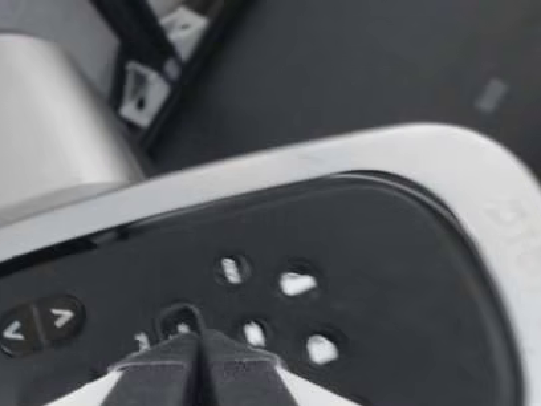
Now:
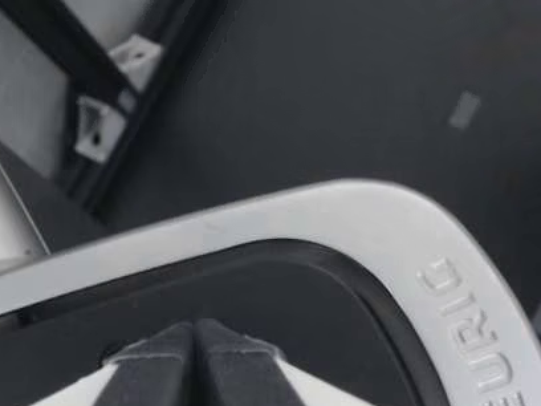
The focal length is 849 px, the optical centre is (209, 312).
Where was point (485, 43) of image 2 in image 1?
[513, 76]
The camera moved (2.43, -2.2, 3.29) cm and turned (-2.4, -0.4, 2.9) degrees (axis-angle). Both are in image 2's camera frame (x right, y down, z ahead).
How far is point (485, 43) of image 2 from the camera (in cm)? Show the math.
In image 1: (513, 76)
Lens distortion: small
Without the rotation = (513, 76) rotated by (2.4, 0.4, -2.9) degrees = (510, 21)
Disparity in x = 510 - 485 = 25 px
Pixels from centre = 510 - 209 = 301 px
Depth = (focal length × move right - pixels from centre × move ahead) / disparity = (849 × 2.43 - 301 × 3.29) / 25 = (2063.07 - 990.29) / 25 = 1072.78 / 25 = 42.9 cm
